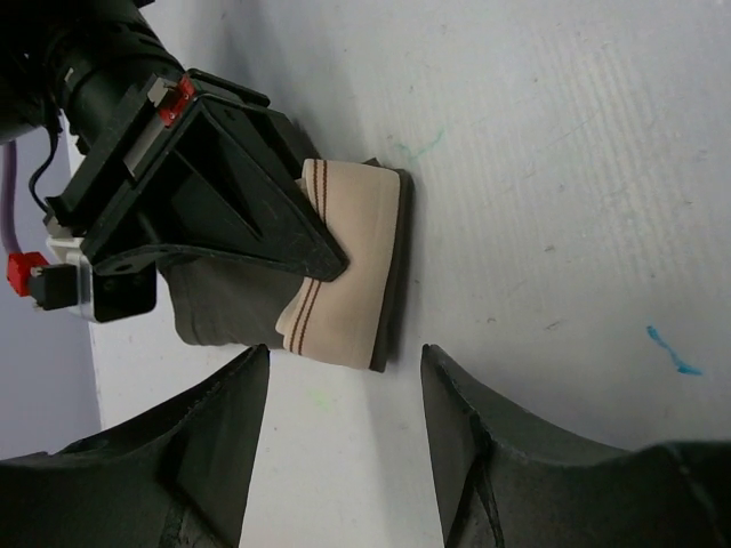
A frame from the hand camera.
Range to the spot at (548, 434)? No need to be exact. Approx. 8 cm
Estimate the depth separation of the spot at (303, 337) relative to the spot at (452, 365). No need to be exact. Approx. 5 cm
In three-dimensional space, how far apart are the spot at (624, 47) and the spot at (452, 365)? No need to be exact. Approx. 10 cm
